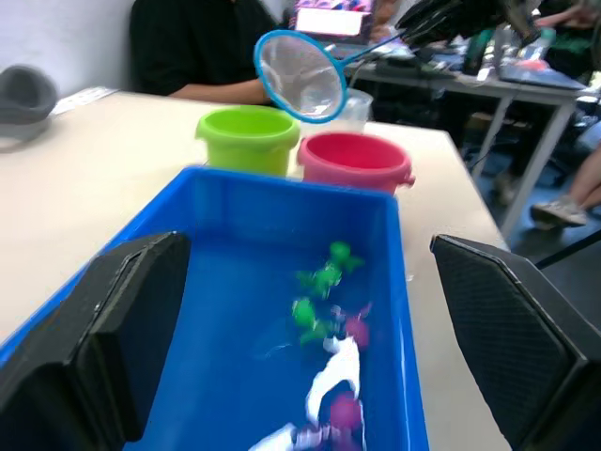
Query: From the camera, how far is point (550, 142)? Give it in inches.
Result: 47.8 in
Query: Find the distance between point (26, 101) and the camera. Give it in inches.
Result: 23.2 in
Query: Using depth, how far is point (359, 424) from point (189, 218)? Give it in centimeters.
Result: 22.4 cm
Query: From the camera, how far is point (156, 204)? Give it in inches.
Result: 11.2 in
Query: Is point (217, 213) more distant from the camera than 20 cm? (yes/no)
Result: yes
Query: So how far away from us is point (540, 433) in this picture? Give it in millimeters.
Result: 62 mm
